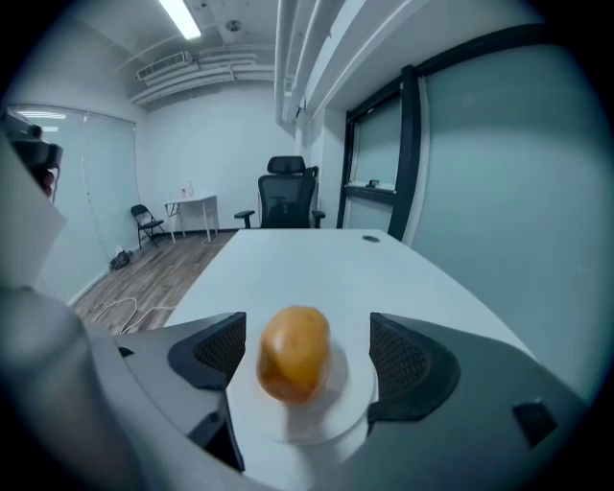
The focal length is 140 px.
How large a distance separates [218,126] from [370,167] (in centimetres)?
269.4

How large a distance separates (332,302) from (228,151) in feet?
9.82

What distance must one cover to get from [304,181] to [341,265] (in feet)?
3.72

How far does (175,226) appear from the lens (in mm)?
2346

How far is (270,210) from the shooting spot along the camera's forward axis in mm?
1324

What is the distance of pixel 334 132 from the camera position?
4.645 ft

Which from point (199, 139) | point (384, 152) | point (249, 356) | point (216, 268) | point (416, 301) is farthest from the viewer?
point (199, 139)

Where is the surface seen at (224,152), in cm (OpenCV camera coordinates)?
(-148.0, -162.4, 217.5)

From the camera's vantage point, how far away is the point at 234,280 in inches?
11.33

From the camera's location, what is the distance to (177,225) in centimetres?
235.0

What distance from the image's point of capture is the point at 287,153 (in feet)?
8.00

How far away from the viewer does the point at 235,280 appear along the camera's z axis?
0.945 ft

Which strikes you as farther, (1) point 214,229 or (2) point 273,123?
(1) point 214,229

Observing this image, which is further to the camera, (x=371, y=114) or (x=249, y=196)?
(x=249, y=196)

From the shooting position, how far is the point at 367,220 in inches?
54.06

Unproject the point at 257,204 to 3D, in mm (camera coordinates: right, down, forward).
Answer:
(-957, -736, 2693)

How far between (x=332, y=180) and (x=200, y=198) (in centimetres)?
208.1

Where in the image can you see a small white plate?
[352, 406]
